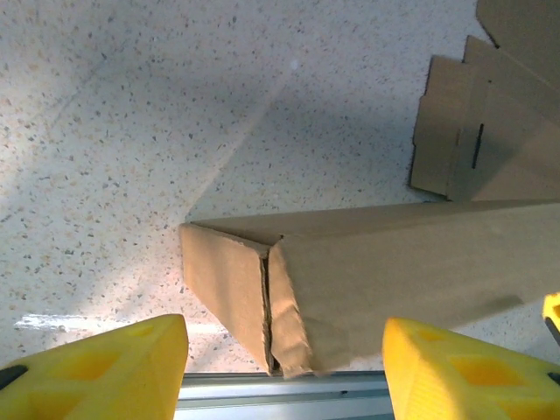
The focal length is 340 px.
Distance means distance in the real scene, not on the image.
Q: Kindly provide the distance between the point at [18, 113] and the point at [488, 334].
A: 570 millimeters
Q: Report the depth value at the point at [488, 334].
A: 464 millimeters
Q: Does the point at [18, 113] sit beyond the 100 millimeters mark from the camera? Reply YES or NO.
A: YES
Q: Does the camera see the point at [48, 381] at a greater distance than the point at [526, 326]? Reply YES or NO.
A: NO
